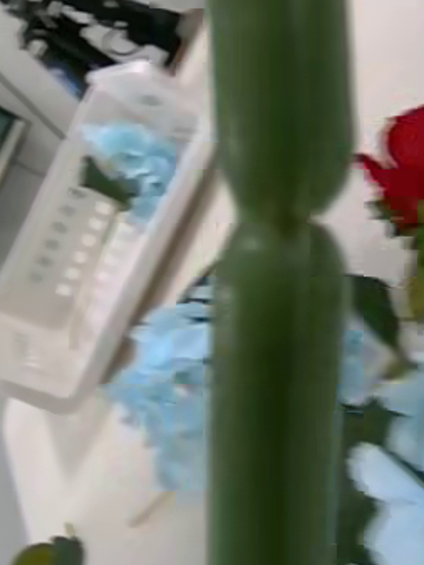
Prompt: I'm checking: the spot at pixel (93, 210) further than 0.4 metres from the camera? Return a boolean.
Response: true

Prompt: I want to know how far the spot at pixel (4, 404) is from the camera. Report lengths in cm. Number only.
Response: 257.2

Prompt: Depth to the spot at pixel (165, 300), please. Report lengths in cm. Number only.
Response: 68.7

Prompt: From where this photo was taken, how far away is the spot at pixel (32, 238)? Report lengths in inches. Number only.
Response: 35.5

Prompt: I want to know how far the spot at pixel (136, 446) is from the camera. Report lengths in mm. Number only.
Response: 610

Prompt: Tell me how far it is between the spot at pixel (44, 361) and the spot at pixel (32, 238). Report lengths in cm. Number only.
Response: 18.8

